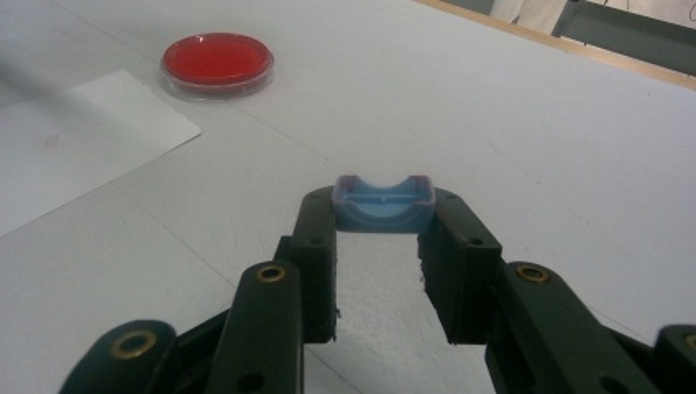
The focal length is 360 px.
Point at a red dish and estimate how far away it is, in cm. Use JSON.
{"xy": [217, 59], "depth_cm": 25.9}
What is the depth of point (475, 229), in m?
0.072
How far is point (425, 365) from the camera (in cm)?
13.6
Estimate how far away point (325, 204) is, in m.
0.085
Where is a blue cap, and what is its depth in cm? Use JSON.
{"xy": [381, 204], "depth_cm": 8.1}
